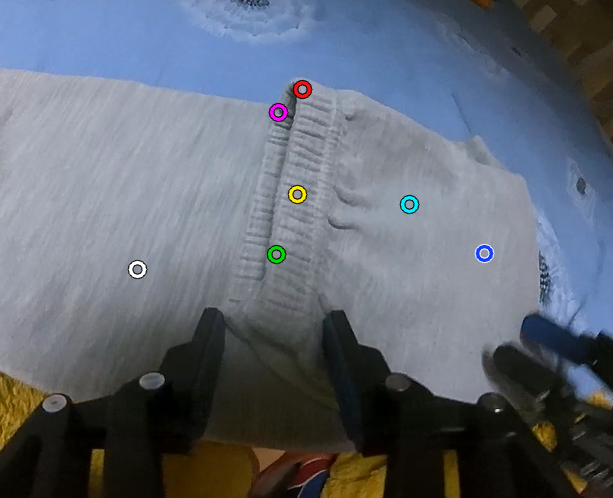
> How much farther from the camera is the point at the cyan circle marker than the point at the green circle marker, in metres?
0.04 m.
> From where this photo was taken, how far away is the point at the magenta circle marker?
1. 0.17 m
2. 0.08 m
1
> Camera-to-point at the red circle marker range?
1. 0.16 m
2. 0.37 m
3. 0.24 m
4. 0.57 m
1
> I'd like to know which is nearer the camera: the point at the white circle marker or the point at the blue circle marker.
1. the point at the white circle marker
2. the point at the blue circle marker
1
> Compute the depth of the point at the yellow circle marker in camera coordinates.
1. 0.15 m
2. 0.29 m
1
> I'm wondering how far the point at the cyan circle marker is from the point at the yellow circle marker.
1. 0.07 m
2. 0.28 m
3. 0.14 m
1
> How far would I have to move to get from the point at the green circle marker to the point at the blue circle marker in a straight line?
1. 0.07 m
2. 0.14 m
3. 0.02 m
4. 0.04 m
2
